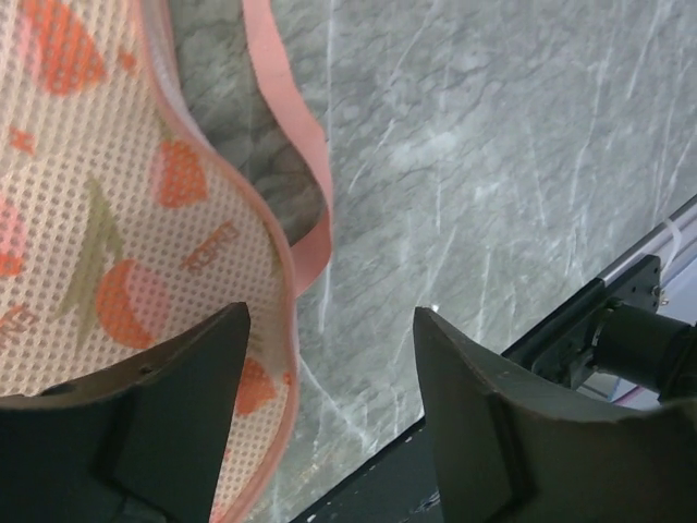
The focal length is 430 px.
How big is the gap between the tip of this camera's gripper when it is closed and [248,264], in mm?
34

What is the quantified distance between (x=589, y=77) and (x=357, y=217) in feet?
0.715

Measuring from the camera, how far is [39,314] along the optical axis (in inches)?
4.80

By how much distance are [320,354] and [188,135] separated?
0.463 feet

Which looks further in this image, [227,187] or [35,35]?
[227,187]

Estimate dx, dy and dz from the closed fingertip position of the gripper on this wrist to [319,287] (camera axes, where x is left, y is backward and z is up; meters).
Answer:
(0.009, -0.077, 0.006)

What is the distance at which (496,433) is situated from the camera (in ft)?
0.229

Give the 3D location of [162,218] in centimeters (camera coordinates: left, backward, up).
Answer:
(5.9, -13.5, 1.5)

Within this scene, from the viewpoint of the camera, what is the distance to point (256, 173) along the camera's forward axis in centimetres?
19.4

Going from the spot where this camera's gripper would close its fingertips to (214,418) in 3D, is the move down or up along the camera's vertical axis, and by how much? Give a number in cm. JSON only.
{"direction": "down", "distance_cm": 2.4}

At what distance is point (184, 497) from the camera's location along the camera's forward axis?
96 mm

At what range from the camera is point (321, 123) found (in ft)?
0.674

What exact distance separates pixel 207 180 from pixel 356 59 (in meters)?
0.111

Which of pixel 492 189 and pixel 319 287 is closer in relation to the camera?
pixel 319 287

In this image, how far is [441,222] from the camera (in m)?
0.261

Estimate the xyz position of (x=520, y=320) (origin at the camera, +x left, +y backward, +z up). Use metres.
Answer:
(-0.134, -0.330, -0.044)

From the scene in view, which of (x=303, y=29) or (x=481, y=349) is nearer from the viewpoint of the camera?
(x=481, y=349)

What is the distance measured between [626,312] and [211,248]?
363 millimetres

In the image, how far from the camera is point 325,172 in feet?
0.676

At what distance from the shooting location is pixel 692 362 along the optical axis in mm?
311

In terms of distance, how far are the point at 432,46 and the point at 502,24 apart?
57 millimetres

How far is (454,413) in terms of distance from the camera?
0.097 meters

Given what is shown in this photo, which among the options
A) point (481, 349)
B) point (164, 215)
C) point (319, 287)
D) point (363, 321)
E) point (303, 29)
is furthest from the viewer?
point (363, 321)

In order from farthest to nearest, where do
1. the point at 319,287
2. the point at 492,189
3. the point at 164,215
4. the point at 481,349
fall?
the point at 492,189
the point at 319,287
the point at 164,215
the point at 481,349

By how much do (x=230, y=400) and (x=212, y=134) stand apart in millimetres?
111

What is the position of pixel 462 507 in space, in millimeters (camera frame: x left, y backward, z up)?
(-24, -90, -51)

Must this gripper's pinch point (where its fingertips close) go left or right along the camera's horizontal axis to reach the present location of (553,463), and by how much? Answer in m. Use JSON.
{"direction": "right", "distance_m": 0.032}
